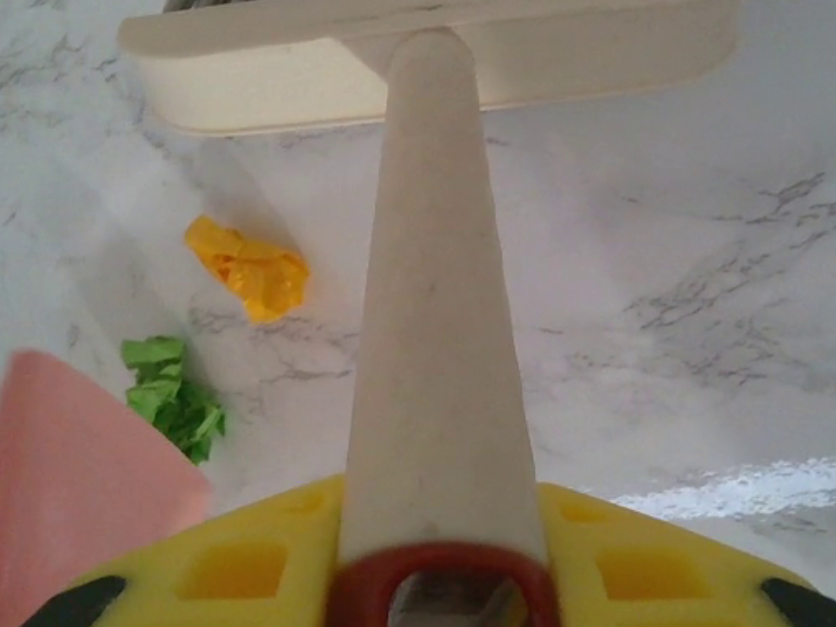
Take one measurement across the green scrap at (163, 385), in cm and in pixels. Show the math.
Real span ≈ 6.4 cm
Endpoints: (137, 341), (206, 459)
Apparent span = √((206 − 137)² + (459 − 341)²) = 137 px
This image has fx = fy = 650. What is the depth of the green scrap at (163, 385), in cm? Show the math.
Distance from the camera = focal length × real span ÷ apparent span = 650 × 6.4 ÷ 137 = 30.4 cm
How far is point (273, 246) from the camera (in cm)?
26.6
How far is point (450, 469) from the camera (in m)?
0.074
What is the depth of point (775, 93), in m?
0.195
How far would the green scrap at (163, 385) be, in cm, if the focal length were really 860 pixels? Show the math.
Distance from the camera = focal length × real span ÷ apparent span = 860 × 6.4 ÷ 137 = 40.2 cm
